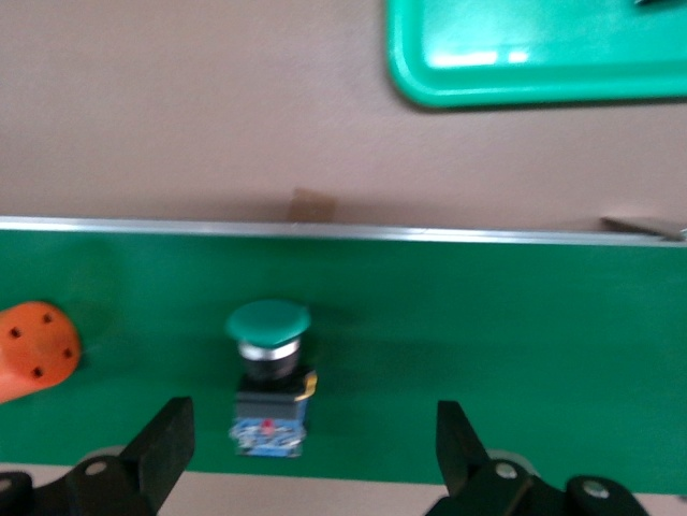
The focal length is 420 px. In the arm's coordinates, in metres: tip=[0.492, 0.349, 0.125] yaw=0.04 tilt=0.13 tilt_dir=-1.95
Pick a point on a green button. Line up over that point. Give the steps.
Green button: pixel (269, 377)
Where the gripper would land: (331, 343)
Error right in the image ≈ -0.028 m
Error up in the image ≈ -0.008 m
Image right, in the arm's axes = (cos(yaw), sin(yaw)) = (cos(0.04), sin(0.04)) = (0.999, 0.040)
Image up, in the arm's axes = (-sin(yaw), cos(yaw)) = (-0.040, 0.999)
Move = error right · image right + error up · image up = -0.028 · (0.999, 0.040) + (-0.008) · (-0.040, 0.999) = (-0.028, -0.009) m
New position = tip + move = (0.492, 0.349) + (-0.028, -0.009) = (0.464, 0.340) m
Distance to move = √((-0.028)² + (-0.009)²) = 0.029 m
Lined up before moving (within 0.02 m)? 0.029 ≥ 0.02, so no
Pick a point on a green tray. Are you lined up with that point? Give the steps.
Green tray: pixel (538, 54)
Where the gripper would land: (331, 343)
Error right in the image ≈ 0.121 m
Error up in the image ≈ 0.156 m
Image right, in the arm's axes = (cos(yaw), sin(yaw)) = (cos(0.04), sin(0.04)) = (0.999, 0.040)
Image up, in the arm's axes = (-sin(yaw), cos(yaw)) = (-0.040, 0.999)
Move = error right · image right + error up · image up = 0.121 · (0.999, 0.040) + 0.156 · (-0.040, 0.999) = (0.115, 0.161) m
New position = tip + move = (0.492, 0.349) + (0.115, 0.161) = (0.607, 0.510) m
Distance to move = √(0.115² + 0.161²) = 0.198 m
Lined up (within 0.02 m)? 0.198 ≥ 0.02, so no
